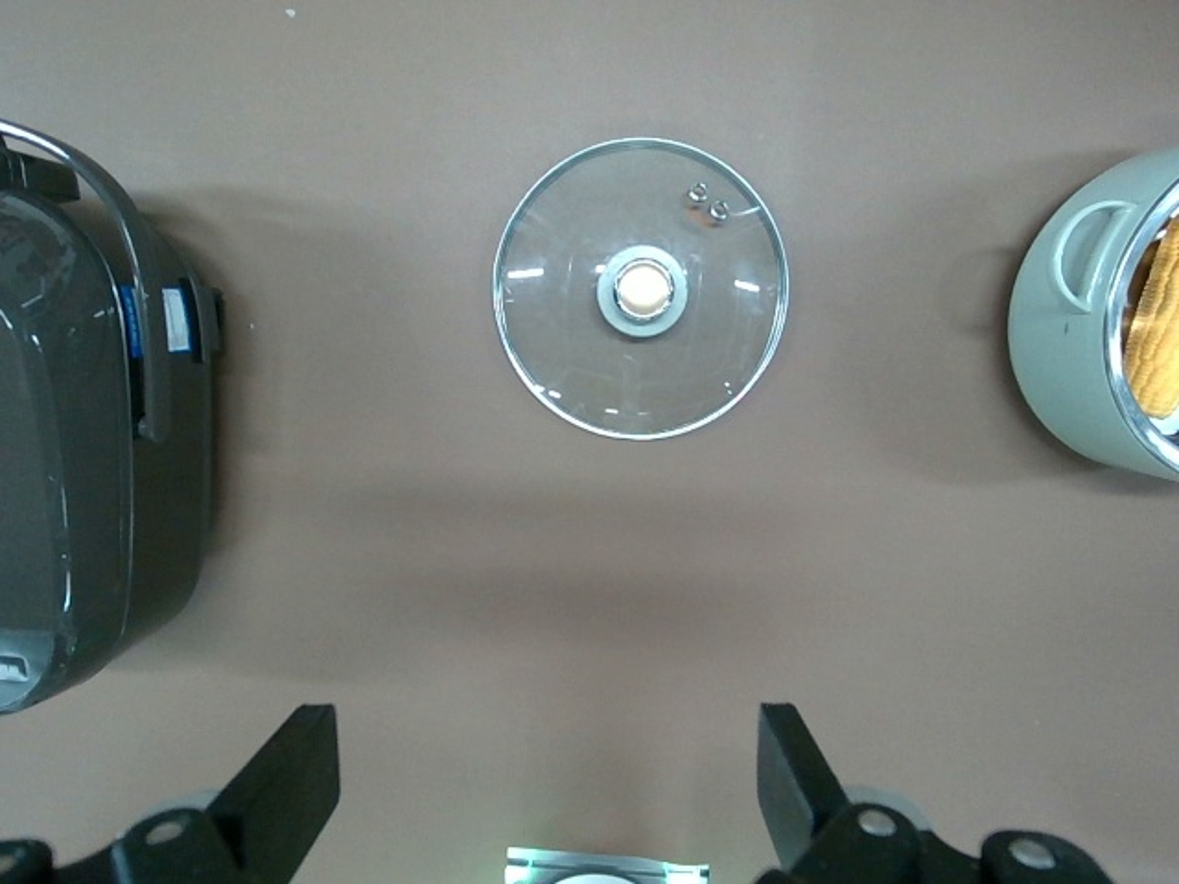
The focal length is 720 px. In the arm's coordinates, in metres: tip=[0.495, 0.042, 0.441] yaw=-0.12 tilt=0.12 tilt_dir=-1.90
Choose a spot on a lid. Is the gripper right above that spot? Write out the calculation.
Lid: at (642, 291)
Spot straight below the gripper: (596, 413)
Offset right in the picture ≈ 0.037 m
Offset up in the picture ≈ 0.099 m
Picture right, in the arm's axes = (cos(yaw), sin(yaw)) = (cos(-0.12), sin(-0.12)) = (0.993, -0.120)
Picture up, in the arm's axes = (-sin(yaw), cos(yaw)) = (0.120, 0.993)
Move = offset right × picture right + offset up × picture up = 0.037 × (0.993, -0.120) + 0.099 × (0.120, 0.993) = (0.049, 0.094) m
Target = tip + move = (0.495, 0.042) + (0.049, 0.094) = (0.544, 0.136) m
Distance to move = √(0.049² + 0.094²) = 0.106 m
Lined up (within 0.02 m)? 0.106 ≥ 0.02, so no
